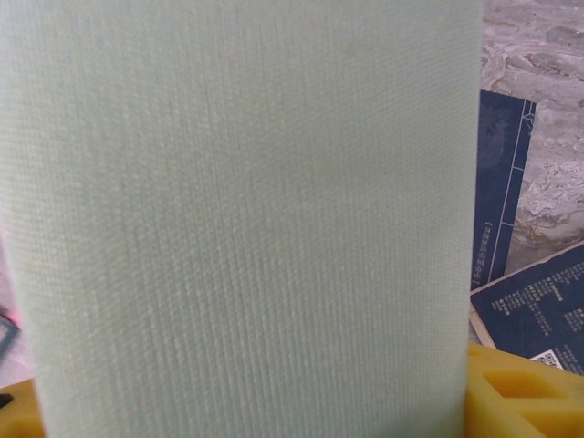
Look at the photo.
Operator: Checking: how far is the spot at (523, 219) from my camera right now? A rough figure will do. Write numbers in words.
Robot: Twenty-seven centimetres.
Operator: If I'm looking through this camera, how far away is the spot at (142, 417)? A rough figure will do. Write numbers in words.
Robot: Five centimetres.
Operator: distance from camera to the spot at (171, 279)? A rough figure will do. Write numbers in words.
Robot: Five centimetres.
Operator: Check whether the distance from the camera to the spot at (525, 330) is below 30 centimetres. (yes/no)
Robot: Yes.
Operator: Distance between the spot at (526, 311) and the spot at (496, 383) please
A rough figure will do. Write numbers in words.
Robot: Twenty centimetres.
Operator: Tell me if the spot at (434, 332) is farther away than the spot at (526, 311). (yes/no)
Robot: No.
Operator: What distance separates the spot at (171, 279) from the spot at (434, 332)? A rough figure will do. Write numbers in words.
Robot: Four centimetres.
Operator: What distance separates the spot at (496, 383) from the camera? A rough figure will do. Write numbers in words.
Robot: Seven centimetres.
